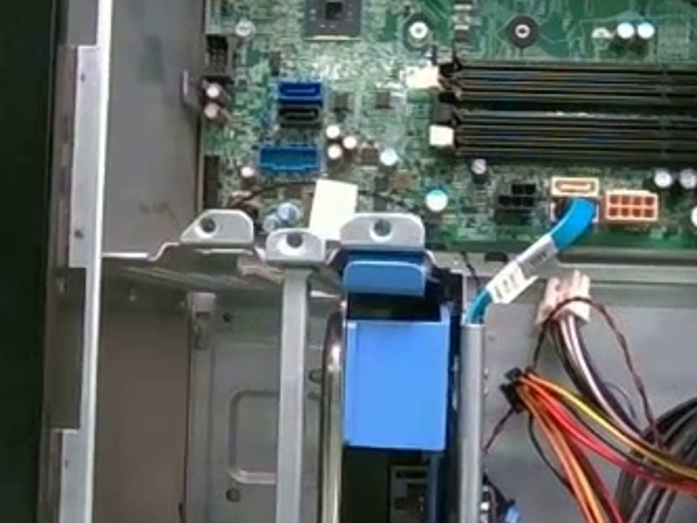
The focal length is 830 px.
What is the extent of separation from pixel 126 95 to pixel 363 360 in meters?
0.130

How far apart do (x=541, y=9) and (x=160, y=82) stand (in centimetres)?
14.7

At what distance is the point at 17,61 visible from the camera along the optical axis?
0.170 meters

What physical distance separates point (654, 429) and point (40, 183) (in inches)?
7.73

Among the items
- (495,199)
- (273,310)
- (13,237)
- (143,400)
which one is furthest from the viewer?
(273,310)

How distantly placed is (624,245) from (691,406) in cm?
6.9

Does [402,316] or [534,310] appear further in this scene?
[534,310]

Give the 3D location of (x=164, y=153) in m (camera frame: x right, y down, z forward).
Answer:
(-0.063, -0.037, 0.289)

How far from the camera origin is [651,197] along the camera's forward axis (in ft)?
0.988

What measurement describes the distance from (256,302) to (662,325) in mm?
161

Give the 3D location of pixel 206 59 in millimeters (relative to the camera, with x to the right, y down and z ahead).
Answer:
(-54, -77, 327)

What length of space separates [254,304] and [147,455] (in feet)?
0.265

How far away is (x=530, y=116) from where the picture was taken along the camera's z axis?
315mm

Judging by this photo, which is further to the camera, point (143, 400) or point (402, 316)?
point (143, 400)

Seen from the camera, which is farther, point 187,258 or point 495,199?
point 495,199

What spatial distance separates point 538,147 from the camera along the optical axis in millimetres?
314

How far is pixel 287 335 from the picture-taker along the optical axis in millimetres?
180

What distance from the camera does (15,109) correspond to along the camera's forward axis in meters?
0.169

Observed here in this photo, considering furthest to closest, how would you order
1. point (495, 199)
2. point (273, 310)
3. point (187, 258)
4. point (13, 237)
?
1. point (273, 310)
2. point (495, 199)
3. point (187, 258)
4. point (13, 237)

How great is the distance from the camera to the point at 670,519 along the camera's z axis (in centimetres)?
31.4

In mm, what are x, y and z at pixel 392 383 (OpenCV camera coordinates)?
(9, 26, 174)

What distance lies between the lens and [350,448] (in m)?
0.177

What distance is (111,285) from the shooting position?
24.3 cm
